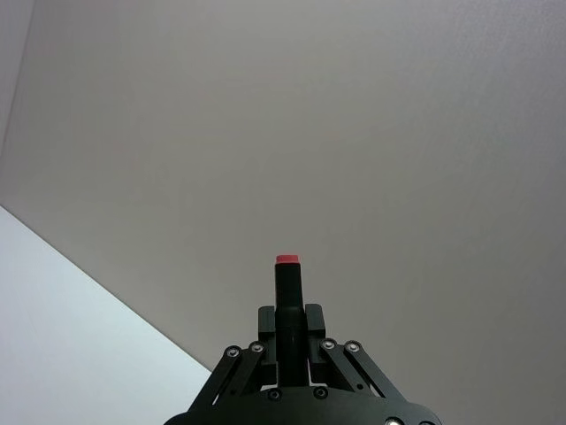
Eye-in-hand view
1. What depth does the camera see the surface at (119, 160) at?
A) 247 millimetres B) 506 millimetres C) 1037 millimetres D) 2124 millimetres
B) 506 millimetres
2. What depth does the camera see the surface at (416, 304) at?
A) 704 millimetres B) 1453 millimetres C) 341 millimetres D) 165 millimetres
C) 341 millimetres
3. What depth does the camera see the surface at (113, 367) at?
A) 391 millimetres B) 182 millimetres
A) 391 millimetres
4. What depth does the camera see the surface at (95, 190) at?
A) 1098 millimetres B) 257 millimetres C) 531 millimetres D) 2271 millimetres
C) 531 millimetres
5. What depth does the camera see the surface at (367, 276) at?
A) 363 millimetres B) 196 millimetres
A) 363 millimetres
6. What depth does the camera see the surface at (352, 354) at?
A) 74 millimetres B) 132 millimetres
B) 132 millimetres
